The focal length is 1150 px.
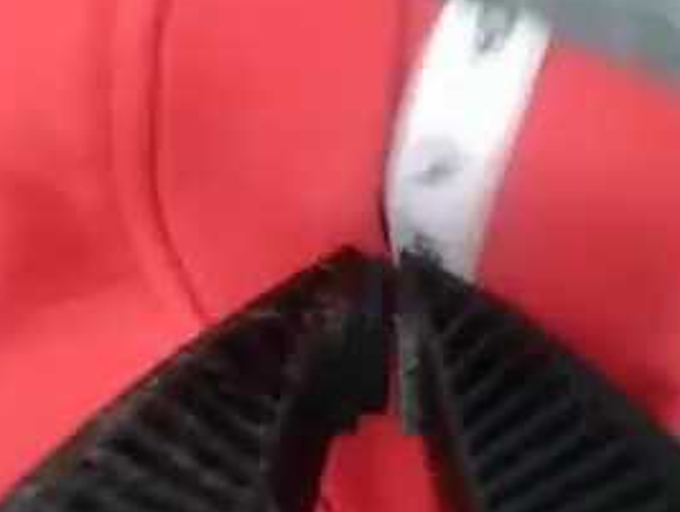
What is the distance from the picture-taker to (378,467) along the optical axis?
13.3 centimetres

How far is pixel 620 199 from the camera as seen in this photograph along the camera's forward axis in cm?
11.8

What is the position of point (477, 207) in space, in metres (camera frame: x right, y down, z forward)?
(0.014, -0.005, 0.121)

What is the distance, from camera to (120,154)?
0.122 meters

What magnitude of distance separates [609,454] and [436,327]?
0.025 m

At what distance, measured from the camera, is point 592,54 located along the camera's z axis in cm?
11.5

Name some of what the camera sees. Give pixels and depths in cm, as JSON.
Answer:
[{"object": "white label", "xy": [459, 128], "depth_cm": 11.7}]

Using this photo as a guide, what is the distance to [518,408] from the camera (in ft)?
0.337

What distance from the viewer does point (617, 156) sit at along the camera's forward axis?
11.6cm

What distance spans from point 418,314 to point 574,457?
0.025 meters

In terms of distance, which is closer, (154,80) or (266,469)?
(266,469)

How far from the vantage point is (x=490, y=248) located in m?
0.123

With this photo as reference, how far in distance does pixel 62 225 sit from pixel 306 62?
0.106ft

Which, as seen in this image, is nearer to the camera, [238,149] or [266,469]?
[266,469]

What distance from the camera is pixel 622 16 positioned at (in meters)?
0.114

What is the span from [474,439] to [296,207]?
35 mm

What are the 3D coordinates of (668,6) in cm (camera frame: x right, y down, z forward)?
(3.3, -2.5, 11.4)
